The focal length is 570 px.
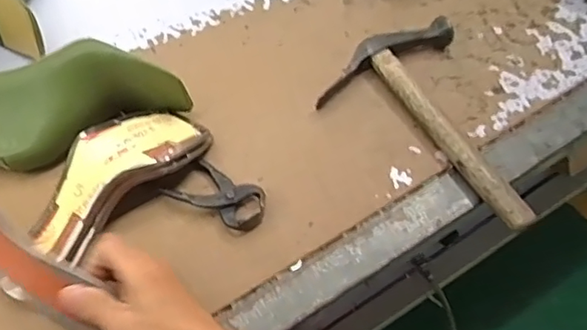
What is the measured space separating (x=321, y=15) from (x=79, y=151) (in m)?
0.30

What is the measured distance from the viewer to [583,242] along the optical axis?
1.30 m

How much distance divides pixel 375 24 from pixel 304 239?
10.31 inches

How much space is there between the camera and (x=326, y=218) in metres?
0.50

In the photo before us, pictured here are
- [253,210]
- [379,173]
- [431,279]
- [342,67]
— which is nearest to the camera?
[253,210]

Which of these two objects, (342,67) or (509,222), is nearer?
(509,222)

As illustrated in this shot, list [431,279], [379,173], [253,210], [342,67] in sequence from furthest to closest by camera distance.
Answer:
1. [431,279]
2. [342,67]
3. [379,173]
4. [253,210]

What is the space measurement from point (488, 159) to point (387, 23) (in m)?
0.18

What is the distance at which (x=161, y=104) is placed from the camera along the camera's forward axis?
1.697 feet

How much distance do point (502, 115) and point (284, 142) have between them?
210 mm

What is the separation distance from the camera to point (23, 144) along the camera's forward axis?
47.2cm

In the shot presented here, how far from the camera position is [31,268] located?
393 mm

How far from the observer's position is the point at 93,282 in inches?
15.26

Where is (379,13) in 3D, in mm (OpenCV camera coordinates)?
(87, -158, 641)

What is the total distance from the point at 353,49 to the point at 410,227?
0.20 m

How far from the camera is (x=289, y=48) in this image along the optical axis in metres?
0.60

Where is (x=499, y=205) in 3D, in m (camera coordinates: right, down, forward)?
(0.169, 0.036, 0.506)

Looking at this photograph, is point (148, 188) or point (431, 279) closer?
point (148, 188)

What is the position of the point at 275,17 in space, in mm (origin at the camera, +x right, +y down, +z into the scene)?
(-23, -155, 628)

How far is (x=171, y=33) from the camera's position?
0.60m

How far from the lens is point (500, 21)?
65.4 cm

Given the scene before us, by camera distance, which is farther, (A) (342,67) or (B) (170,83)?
(A) (342,67)

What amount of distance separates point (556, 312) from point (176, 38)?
3.309ft
